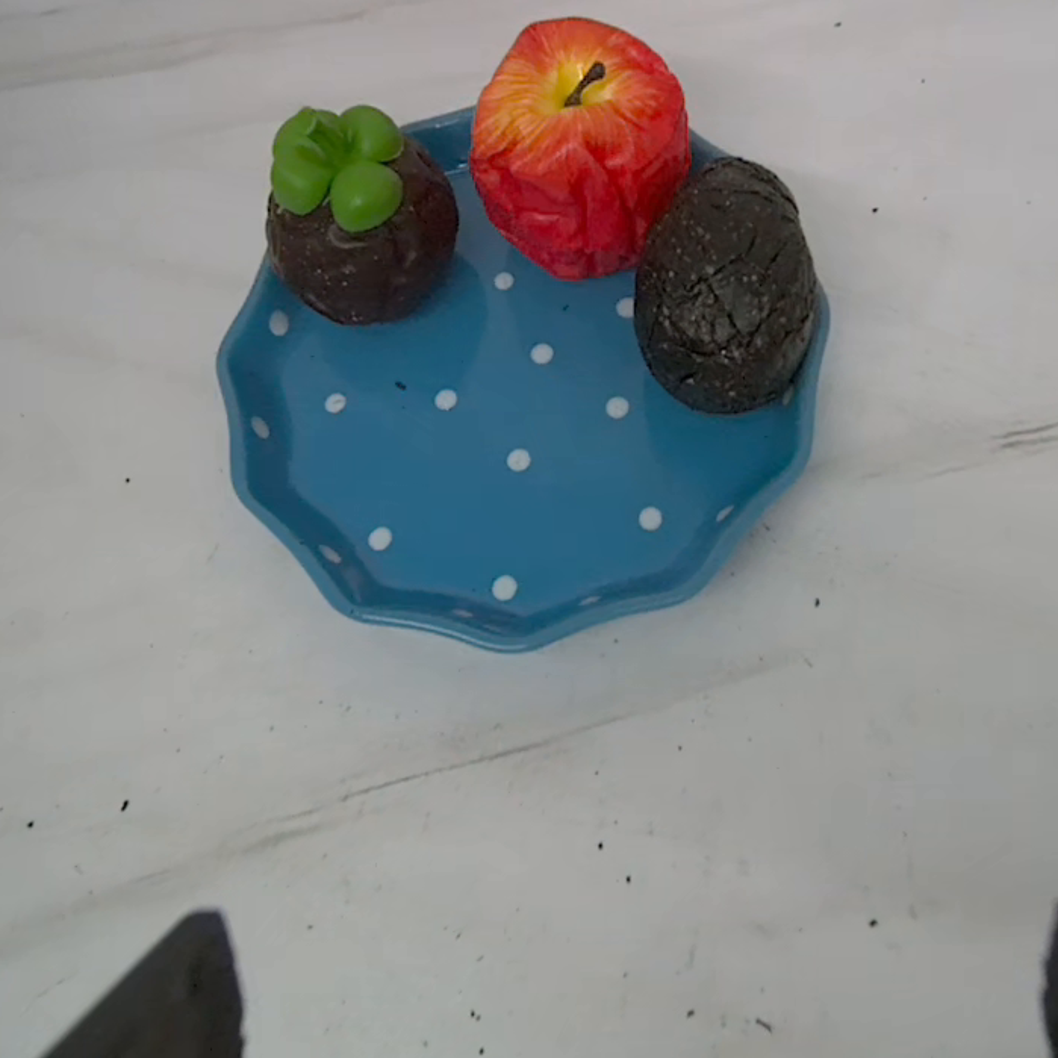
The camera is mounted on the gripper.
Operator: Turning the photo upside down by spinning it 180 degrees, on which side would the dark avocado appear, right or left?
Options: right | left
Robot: left
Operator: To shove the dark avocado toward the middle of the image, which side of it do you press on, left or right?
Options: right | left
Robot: right
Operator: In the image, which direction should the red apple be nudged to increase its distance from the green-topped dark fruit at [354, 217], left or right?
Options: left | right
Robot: right
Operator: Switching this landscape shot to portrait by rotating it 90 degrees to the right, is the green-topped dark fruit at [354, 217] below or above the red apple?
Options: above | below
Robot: above
